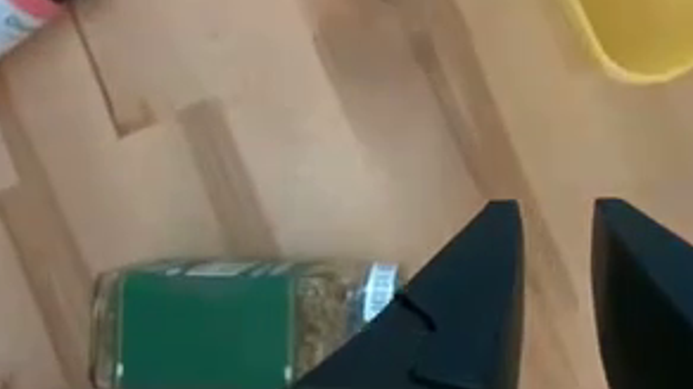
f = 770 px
Can you tell how far the spot at column 245, row 340 is from the camera?
[a] 279 millimeters
[b] 489 millimeters
a
I want to know how far the spot at column 575, row 245 is from the camera.
[a] 205 millimeters
[b] 294 millimeters
b
Looking at this photo, what's the depth of the spot at column 300, row 110?
[a] 315 millimeters
[b] 168 millimeters
[c] 590 millimeters
[d] 90 millimeters
a
Camera distance of the spot at column 653, row 5?
[a] 284 millimeters
[b] 472 millimeters
a
What distance separates the spot at column 547, row 240 from the camera?
[a] 296 millimeters
[b] 650 millimeters
a
how far apart the spot at column 547, row 240 and the spot at column 48, row 119
[a] 33 millimeters
[b] 205 millimeters
[c] 111 millimeters
[d] 60 millimeters
b
Based on this photo, what's the distance between the spot at column 575, row 245 and the spot at column 245, row 340?
[a] 24 millimeters
[b] 125 millimeters
[c] 42 millimeters
[d] 72 millimeters
b
Distance of the spot at column 217, row 39 from the lens?
[a] 120 millimeters
[b] 321 millimeters
[c] 526 millimeters
[d] 196 millimeters
b
